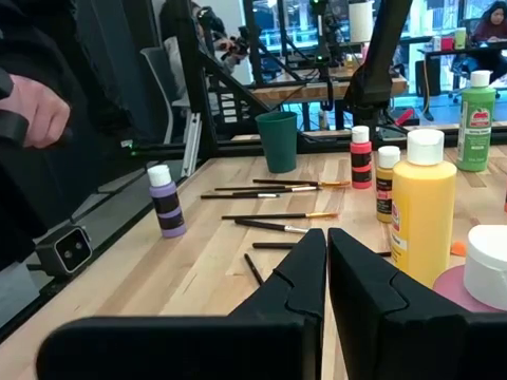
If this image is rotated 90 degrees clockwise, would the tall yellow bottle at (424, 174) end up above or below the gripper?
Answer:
Below
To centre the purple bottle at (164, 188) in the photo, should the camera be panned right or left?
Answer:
Left
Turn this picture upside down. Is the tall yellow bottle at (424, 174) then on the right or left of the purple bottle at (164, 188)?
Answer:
Left
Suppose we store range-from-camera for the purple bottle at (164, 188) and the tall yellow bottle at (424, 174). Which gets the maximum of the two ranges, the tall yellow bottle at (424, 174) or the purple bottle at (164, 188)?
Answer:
The purple bottle
